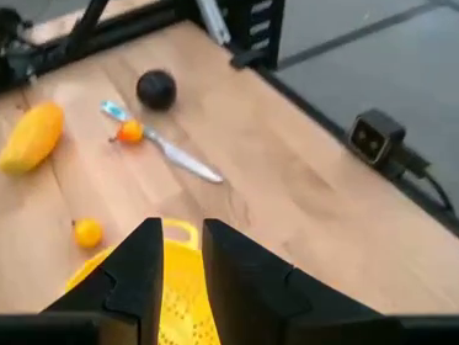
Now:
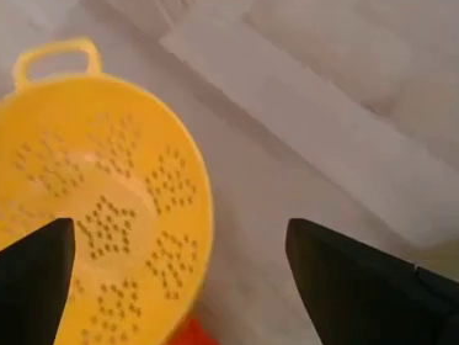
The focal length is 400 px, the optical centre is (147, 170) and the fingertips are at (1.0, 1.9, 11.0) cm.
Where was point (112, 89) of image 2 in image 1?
[196, 259]
